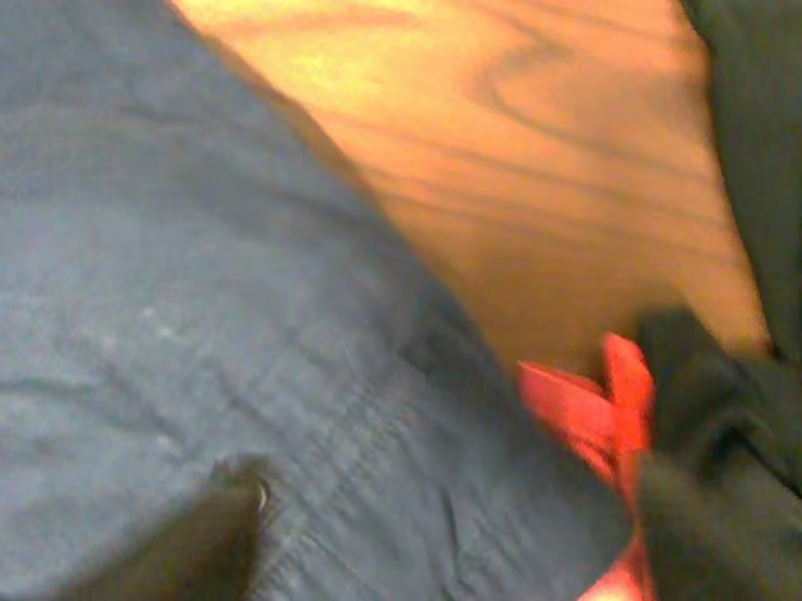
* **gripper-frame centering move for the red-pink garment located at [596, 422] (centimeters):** right by 6, down by 6
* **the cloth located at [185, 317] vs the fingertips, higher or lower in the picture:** higher
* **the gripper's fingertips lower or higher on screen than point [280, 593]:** higher
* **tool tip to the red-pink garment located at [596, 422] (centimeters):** 12
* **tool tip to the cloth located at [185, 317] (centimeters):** 15
